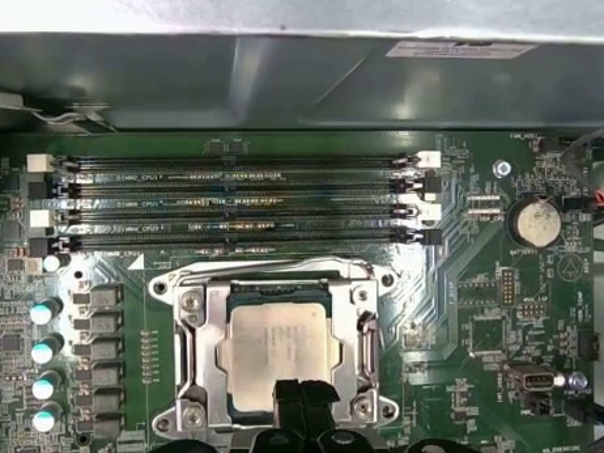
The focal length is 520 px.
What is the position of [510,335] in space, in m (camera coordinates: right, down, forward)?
(0.091, 0.048, 0.234)

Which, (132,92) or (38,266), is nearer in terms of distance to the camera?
(132,92)

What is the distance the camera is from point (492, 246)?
0.756 ft

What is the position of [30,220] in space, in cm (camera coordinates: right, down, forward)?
(-10.6, -0.2, 19.5)

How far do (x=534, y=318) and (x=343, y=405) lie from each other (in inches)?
3.69

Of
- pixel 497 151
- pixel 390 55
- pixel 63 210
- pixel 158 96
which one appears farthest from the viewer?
pixel 497 151

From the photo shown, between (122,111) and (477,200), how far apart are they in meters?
0.151

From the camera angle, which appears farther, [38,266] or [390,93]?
[38,266]

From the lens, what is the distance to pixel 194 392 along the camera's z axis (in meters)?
0.209

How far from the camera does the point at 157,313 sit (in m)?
0.207

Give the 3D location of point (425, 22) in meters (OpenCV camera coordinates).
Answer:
(0.016, -0.026, 0.066)

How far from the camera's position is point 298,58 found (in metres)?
0.114

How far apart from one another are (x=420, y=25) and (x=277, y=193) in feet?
0.487

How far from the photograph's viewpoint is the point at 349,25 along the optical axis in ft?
0.210

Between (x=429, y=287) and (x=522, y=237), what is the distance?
0.045 meters

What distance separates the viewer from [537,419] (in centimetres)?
23.9

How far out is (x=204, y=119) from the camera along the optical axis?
0.622 feet

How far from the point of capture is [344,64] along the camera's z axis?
0.398 feet

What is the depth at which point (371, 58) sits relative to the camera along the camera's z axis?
11.6 cm

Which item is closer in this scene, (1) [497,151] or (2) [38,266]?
(2) [38,266]

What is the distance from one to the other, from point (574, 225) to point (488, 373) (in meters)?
0.076

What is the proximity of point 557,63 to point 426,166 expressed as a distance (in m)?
0.087

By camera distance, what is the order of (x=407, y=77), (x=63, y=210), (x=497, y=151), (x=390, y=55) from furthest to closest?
(x=497, y=151)
(x=63, y=210)
(x=407, y=77)
(x=390, y=55)
